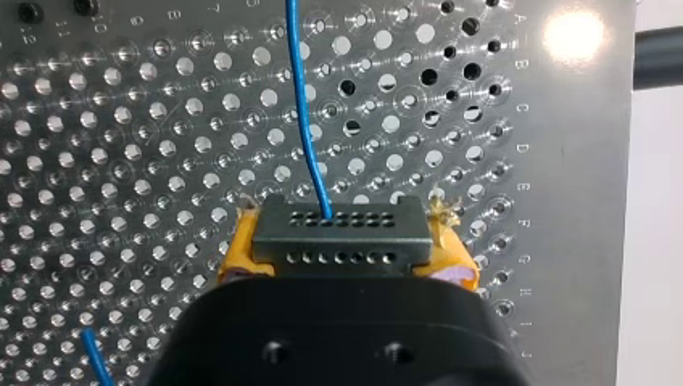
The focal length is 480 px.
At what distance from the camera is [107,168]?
269mm

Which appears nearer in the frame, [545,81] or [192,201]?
[545,81]

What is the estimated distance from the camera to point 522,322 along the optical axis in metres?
0.272

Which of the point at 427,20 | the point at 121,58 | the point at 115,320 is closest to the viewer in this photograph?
the point at 427,20

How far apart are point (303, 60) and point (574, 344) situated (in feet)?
0.708

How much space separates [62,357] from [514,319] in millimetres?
287

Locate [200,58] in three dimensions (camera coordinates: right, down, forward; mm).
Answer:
(-70, -71, 244)

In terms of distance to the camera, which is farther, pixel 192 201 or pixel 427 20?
pixel 192 201

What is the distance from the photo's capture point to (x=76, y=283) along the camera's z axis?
297 millimetres

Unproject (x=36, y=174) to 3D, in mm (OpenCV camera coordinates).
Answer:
(-173, -14, 275)

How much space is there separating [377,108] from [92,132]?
155mm

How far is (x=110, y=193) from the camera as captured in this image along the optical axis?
27.5cm

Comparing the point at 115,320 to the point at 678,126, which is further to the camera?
the point at 115,320

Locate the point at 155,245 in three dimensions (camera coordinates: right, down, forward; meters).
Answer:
(-0.107, 0.027, 0.282)

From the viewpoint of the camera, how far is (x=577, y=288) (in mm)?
262

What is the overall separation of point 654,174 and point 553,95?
0.304 feet

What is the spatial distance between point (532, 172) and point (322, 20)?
0.129 meters

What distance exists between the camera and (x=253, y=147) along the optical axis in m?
0.256

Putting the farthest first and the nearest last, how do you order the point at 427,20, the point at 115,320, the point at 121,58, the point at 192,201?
the point at 115,320 → the point at 192,201 → the point at 121,58 → the point at 427,20

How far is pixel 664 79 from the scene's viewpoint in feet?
0.818

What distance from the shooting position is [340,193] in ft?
0.852

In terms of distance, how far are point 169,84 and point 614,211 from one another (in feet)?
0.777

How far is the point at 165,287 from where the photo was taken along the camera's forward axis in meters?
0.291
